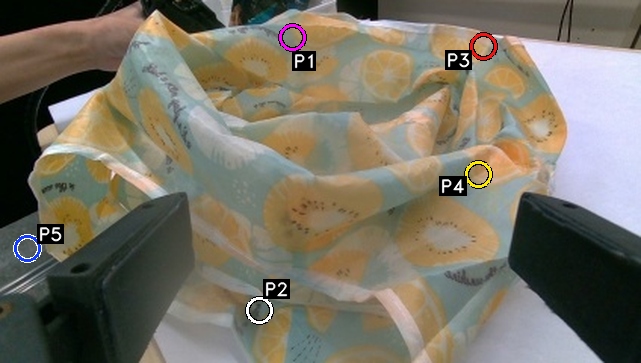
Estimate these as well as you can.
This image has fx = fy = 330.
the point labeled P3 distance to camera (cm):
25.8
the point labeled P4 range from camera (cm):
17.6
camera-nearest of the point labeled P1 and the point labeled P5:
point labeled P1
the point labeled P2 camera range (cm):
16.7
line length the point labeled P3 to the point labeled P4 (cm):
13.8
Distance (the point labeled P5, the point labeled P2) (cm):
156.8
